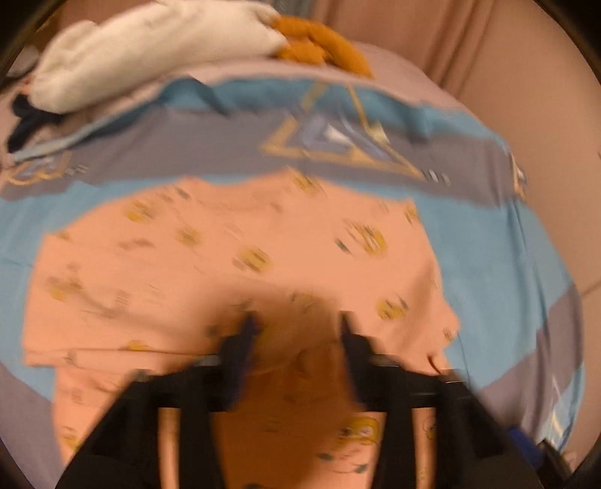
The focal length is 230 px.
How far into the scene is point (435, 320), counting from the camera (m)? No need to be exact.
0.18
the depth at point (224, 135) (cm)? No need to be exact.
27
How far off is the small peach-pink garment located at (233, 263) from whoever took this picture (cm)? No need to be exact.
18
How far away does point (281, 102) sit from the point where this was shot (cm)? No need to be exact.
29
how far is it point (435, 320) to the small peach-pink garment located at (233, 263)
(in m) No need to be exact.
0.19
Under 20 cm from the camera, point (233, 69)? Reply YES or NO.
NO
